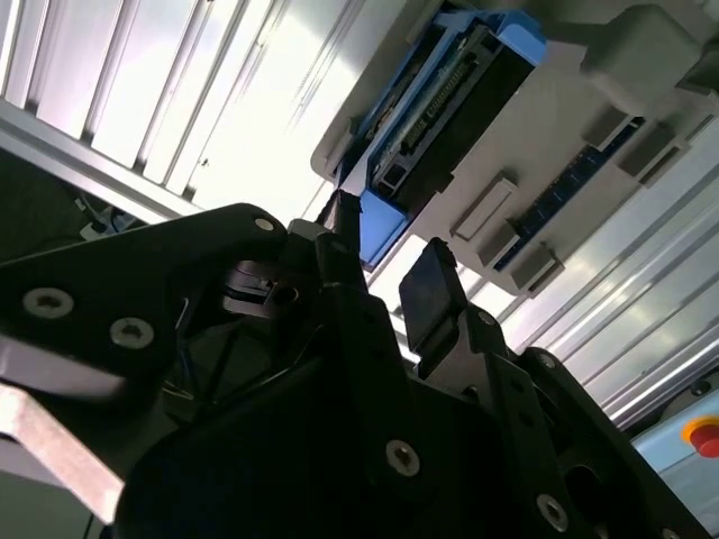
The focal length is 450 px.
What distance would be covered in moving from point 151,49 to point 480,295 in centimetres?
31.0

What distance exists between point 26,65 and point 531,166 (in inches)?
14.01

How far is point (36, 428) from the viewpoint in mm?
66

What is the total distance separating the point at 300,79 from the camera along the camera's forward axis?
0.30 meters

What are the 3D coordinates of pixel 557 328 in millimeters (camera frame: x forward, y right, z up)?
(400, 180, -56)

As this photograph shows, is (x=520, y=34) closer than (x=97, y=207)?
Yes

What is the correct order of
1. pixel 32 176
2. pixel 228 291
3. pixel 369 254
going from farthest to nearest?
pixel 32 176, pixel 369 254, pixel 228 291

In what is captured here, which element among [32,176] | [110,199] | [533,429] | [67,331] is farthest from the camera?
[32,176]

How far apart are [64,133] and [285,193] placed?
0.543ft

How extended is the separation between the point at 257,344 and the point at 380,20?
54.01 inches

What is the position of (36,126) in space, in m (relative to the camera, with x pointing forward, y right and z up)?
(0.317, -0.232, 0.101)

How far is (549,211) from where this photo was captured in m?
0.31

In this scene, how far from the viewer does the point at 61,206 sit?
49.38 inches

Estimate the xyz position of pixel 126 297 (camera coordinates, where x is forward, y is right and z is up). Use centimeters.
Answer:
(7.5, -3.9, -0.5)

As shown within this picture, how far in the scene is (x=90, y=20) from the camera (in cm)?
28.4

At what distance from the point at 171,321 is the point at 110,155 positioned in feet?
1.02

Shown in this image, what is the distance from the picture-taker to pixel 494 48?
0.15m

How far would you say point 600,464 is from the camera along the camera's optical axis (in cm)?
9.7

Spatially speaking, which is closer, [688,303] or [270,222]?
[270,222]

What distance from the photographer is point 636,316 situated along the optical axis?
1.281 feet

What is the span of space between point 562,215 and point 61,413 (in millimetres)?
340

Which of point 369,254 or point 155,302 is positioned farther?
point 369,254

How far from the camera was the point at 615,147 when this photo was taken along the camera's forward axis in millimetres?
282
